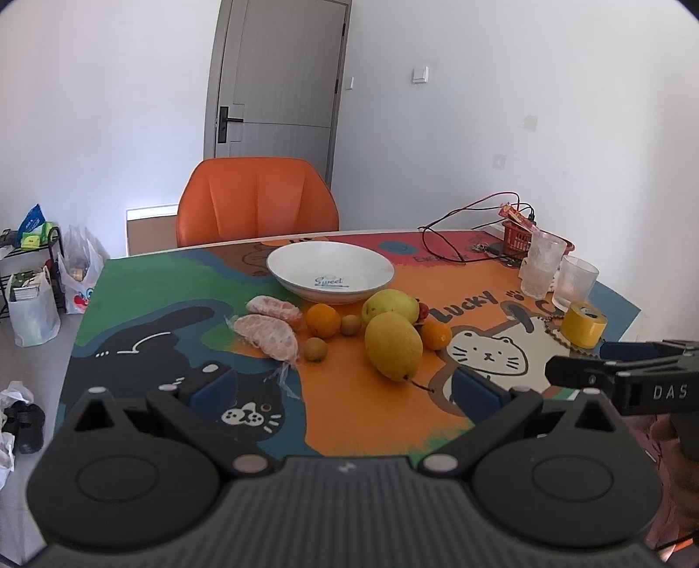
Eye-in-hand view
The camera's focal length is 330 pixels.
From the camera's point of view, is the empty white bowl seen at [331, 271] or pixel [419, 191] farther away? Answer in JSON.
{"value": "pixel [419, 191]"}
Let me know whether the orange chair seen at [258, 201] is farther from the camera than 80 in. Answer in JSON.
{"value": false}
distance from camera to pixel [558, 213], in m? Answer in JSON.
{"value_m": 0.873}
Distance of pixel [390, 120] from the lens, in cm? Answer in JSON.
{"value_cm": 154.7}
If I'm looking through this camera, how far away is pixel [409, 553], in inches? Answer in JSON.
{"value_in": 1.4}
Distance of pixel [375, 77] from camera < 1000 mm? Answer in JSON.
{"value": false}
